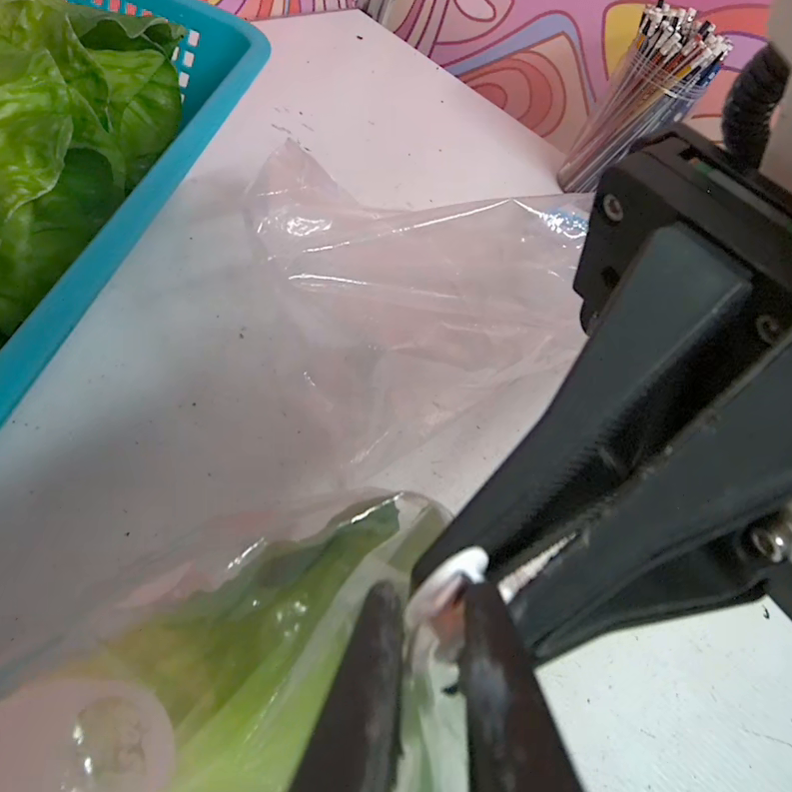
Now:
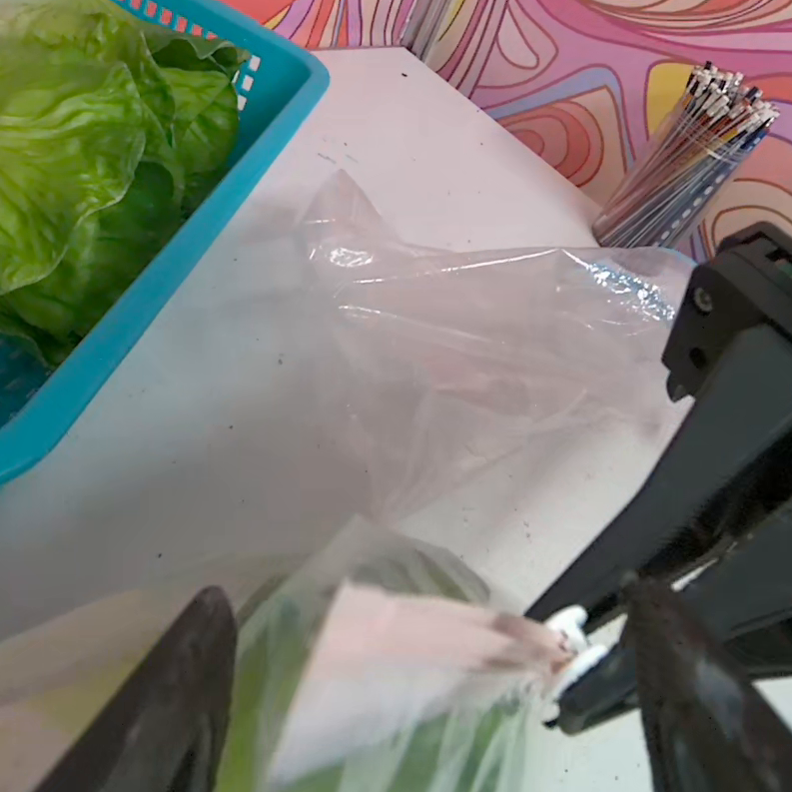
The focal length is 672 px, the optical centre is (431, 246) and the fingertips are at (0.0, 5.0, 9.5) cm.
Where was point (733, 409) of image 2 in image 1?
[643, 319]
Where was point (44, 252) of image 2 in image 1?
out of view
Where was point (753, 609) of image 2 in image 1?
[673, 532]
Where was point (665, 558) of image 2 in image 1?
[577, 488]
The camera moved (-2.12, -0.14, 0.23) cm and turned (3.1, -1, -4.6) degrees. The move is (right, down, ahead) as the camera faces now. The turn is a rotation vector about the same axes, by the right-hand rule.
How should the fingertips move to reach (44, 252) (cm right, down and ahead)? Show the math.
Match in image 1: out of view, so can't triangulate
Estimated depth ≈ 26.3 cm
Right of the camera = (x − centre x) × depth / focal length = (44 − 431) × 26.3 / 672 = -15.1 cm
Down from the camera = (y − centre y) × depth / focal length = (252 − 246) × 26.3 / 672 = 0.2 cm
Offset = (right, down, depth) − fingertips = (-15.1, 0.2, 26.3) − (0.0, 5.0, 9.5) = (-15.1, -4.8, 16.8) cm
Would the fingertips close on that exact spot? no
